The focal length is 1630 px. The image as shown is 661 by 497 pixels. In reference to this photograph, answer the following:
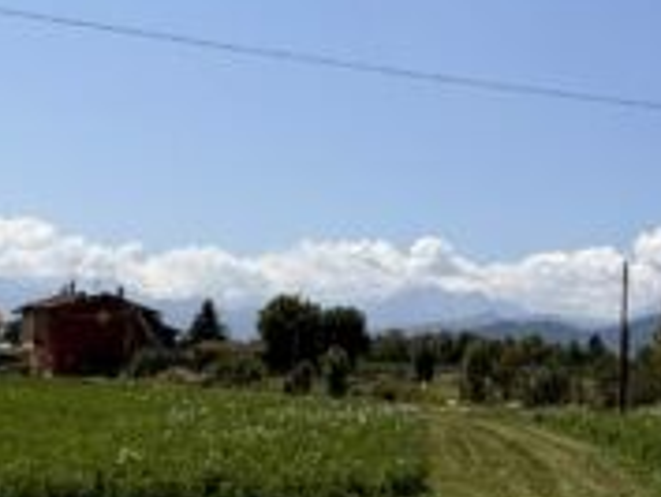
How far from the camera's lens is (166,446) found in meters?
29.9

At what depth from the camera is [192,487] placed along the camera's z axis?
22683 mm

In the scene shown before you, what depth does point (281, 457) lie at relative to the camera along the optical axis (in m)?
27.6

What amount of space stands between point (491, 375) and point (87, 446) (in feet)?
157

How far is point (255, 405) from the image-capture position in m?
51.2

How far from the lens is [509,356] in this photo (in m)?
79.1

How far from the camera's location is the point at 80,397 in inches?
2207

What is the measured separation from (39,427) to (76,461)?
9.43 m

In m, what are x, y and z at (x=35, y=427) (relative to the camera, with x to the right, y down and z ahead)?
(-5.87, 3.62, 34.88)

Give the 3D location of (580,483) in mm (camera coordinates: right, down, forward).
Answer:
(4180, 3949, 27146)

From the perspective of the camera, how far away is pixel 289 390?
2952 inches

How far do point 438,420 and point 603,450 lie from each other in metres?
11.8

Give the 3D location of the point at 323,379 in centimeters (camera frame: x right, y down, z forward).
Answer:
(-22, 599, 7630)

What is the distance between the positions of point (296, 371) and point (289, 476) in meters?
54.5

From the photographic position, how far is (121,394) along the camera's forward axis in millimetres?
61416

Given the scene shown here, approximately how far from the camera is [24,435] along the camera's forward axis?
104 feet

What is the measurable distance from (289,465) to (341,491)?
2.80m
